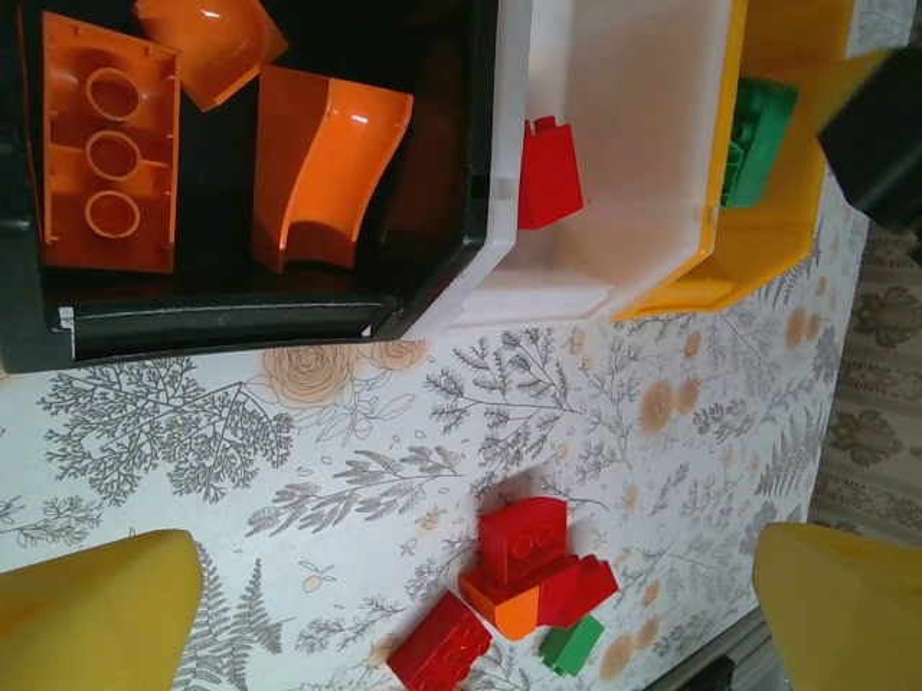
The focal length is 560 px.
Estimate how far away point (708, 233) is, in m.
0.244
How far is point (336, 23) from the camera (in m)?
0.204
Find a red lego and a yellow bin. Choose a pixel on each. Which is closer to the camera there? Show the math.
Red lego: pixel (552, 190), depth: about 24.5 cm
Yellow bin: pixel (793, 39), depth: about 30.2 cm
Comparison: 24.5 < 30.2
Closer: red lego
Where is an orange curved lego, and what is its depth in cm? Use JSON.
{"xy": [332, 133], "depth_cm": 16.6}
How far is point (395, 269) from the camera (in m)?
0.195
